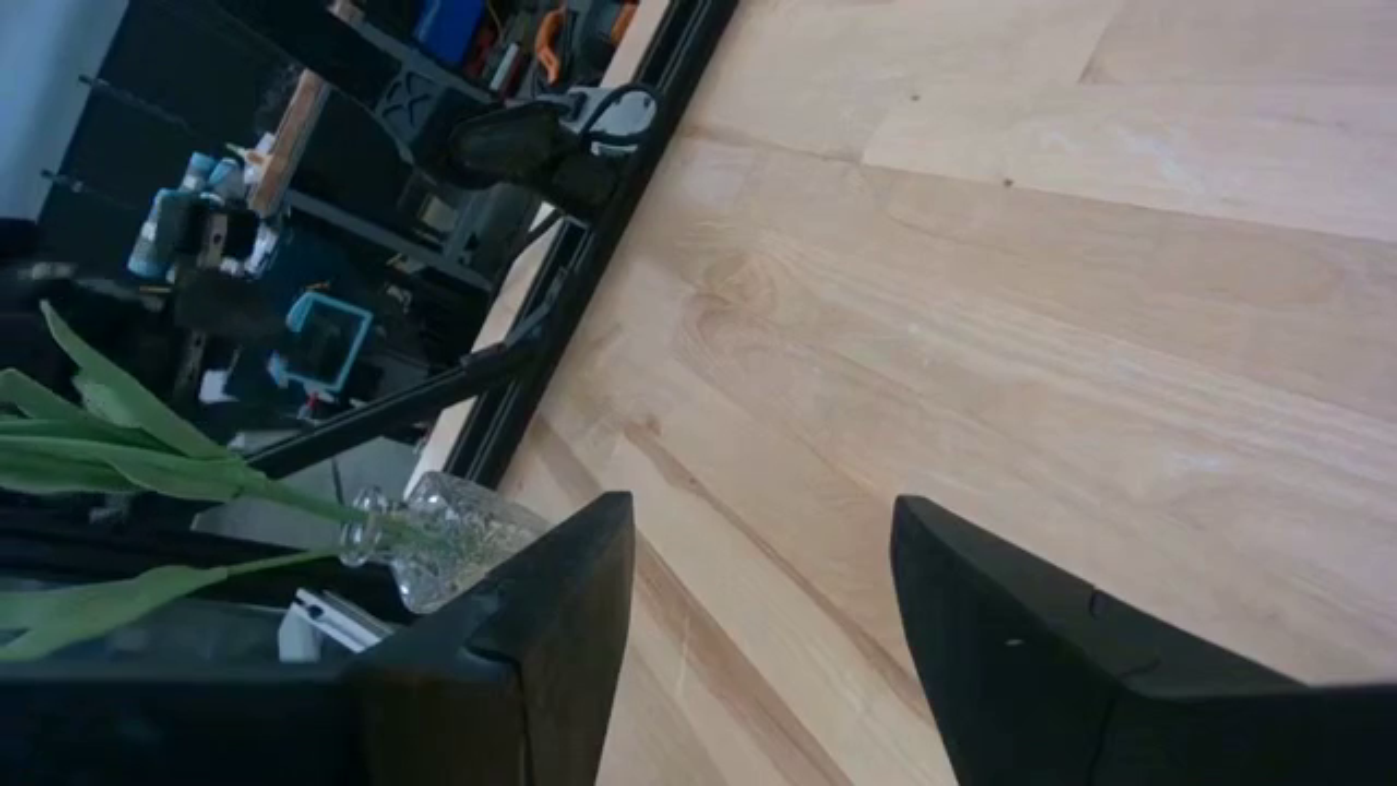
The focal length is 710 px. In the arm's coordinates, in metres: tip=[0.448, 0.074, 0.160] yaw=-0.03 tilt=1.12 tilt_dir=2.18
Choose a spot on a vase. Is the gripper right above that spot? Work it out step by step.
Vase: at (448, 538)
Spot straight below the gripper: (1186, 619)
Gap right in the image ≈ -0.330 m
Gap up in the image ≈ 0.073 m
Image right, in the arm's axes = (cos(yaw), sin(yaw)) = (cos(-0.03), sin(-0.03)) = (1.000, -0.030)
Image up, in the arm's axes = (-sin(yaw), cos(yaw)) = (0.030, 1.000)
Move = gap right * image right + gap up * image up = -0.330 * (1.000, -0.030) + 0.073 * (0.030, 1.000) = (-0.328, 0.083) m
Goal = tip + move = (0.448, 0.074) + (-0.328, 0.083) = (0.120, 0.157) m
Length of the move = sqrt((-0.328)^2 + 0.083^2) = 0.338 m
Lined up (within 0.02 m)? 0.338 >= 0.02, so no
